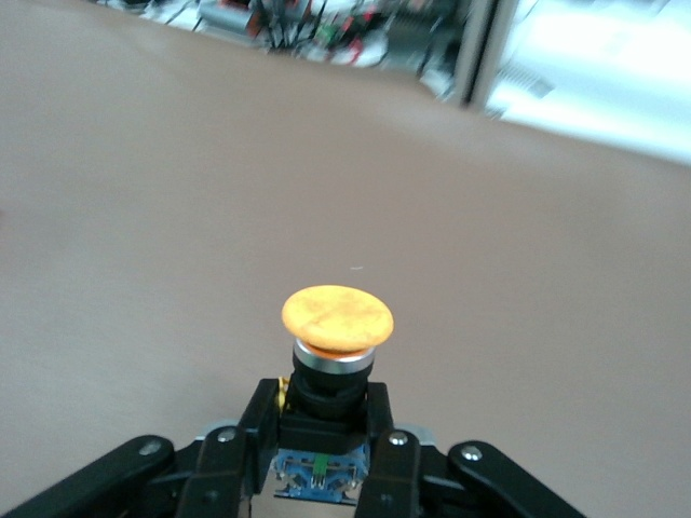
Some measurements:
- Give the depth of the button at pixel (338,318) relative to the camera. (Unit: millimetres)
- Approx. 137 mm
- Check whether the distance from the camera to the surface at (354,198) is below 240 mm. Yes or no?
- No
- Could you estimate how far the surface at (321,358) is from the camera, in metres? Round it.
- Approx. 0.13 m
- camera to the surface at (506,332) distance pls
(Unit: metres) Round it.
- Approx. 0.29 m
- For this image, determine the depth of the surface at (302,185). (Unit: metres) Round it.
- Approx. 0.38 m
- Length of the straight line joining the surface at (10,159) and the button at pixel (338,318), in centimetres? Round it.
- Approx. 41 cm
